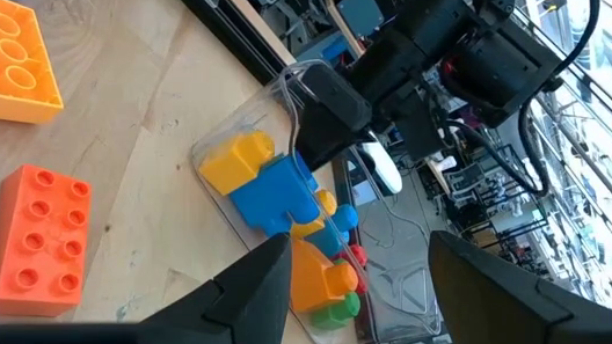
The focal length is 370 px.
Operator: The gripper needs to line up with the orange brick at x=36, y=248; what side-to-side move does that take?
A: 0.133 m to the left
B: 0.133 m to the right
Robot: A
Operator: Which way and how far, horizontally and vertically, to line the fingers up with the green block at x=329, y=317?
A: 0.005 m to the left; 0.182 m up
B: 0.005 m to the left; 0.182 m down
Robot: B
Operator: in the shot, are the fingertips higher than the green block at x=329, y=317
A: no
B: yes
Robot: B
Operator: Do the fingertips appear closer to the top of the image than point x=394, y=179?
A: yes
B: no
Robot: B
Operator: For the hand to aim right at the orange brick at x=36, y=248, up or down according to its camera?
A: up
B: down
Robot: B
